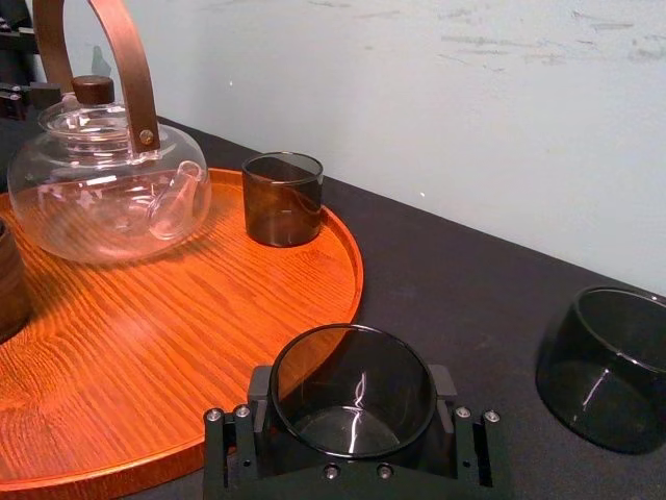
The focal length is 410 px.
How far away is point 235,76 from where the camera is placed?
54.1 centimetres

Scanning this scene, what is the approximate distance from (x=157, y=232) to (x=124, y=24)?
0.13m

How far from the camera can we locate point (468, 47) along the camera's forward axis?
35.7cm

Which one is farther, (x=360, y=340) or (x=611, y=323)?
(x=611, y=323)

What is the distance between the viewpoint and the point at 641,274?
1.133 feet

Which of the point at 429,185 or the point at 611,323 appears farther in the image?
the point at 429,185

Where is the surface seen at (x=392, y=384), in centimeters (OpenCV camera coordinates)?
(2.6, 5.8, 18.5)

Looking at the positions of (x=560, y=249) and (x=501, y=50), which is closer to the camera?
(x=501, y=50)

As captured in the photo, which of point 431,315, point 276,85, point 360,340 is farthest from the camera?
point 276,85

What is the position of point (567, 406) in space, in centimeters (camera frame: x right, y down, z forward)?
(12.4, 8.0, 21.6)

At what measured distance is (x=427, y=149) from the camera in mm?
418

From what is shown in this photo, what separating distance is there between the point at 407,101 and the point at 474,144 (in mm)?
80

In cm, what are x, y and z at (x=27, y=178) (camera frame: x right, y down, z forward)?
(-21.0, -5.3, 27.7)

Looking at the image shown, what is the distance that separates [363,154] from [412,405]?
0.34 metres

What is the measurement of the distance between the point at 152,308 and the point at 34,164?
0.13 m

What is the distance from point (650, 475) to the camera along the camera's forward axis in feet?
0.65

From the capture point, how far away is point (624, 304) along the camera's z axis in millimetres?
236

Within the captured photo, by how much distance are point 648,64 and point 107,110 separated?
1.283 feet

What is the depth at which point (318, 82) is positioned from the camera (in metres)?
0.47

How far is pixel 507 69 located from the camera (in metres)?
0.35

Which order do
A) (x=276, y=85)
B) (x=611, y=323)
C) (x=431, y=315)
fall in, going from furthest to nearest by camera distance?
(x=276, y=85)
(x=431, y=315)
(x=611, y=323)

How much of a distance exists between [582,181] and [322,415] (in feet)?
0.98

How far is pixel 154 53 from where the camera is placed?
62.7cm
